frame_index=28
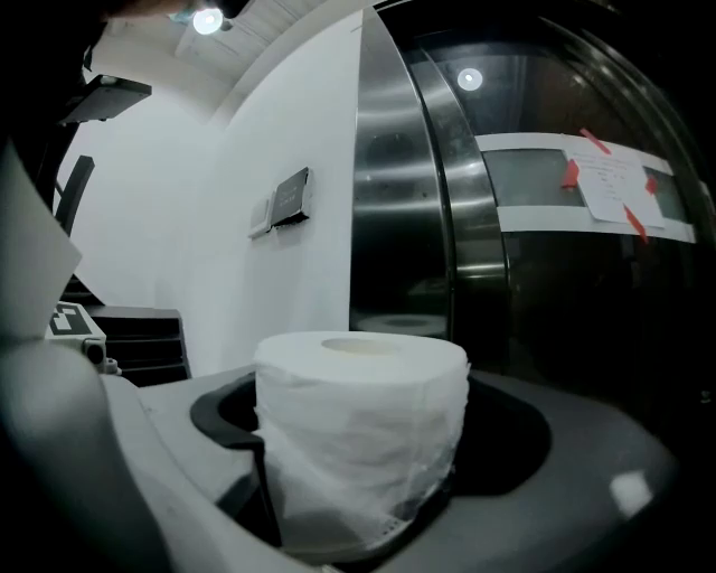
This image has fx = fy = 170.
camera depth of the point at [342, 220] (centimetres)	20.8
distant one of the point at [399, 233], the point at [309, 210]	point at [309, 210]
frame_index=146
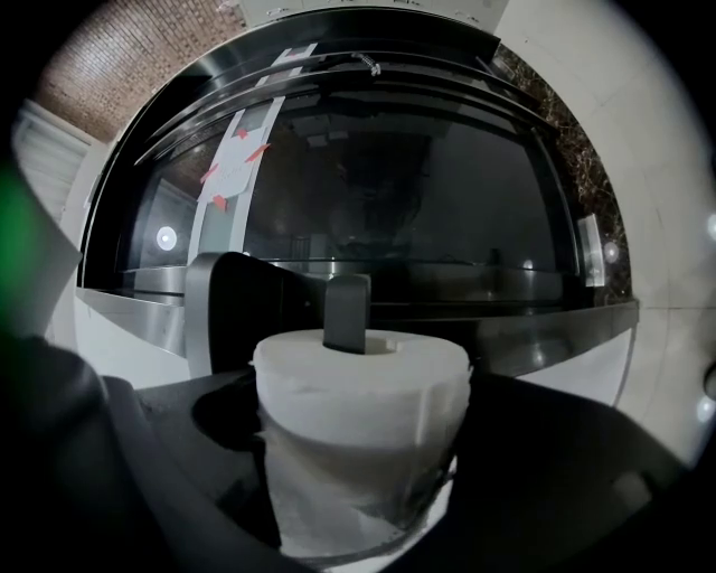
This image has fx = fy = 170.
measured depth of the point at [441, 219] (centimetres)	38.3
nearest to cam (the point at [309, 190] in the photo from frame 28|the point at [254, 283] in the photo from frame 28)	point at [309, 190] in the photo from frame 28
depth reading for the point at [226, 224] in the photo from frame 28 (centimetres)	41.0
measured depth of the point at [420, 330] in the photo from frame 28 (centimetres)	10.7
